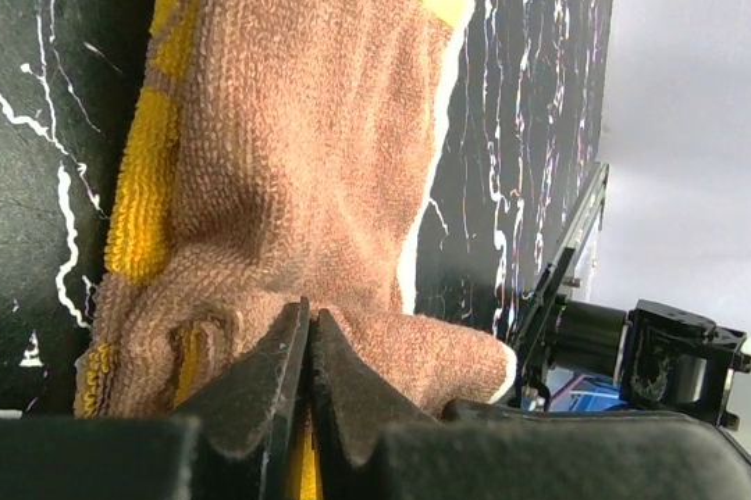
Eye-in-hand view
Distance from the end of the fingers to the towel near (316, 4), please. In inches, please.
3 inches
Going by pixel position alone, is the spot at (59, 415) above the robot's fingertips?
no
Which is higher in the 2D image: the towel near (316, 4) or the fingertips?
the towel near (316, 4)
